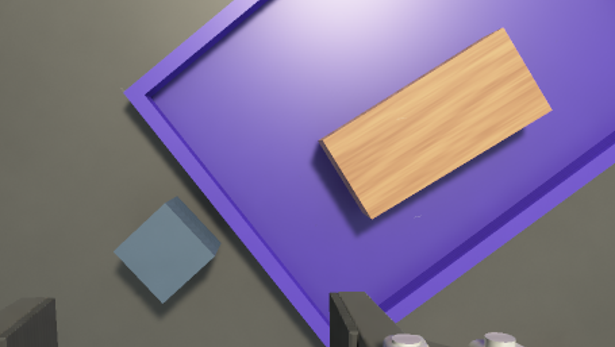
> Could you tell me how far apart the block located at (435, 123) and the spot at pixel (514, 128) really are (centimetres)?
3.0 centimetres
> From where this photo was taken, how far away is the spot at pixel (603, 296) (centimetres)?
25.8 centimetres
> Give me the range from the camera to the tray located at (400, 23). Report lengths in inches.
9.5 inches
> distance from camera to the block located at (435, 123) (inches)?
8.8 inches
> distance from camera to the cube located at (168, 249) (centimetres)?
21.3 centimetres
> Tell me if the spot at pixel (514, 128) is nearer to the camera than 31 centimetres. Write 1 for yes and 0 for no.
1
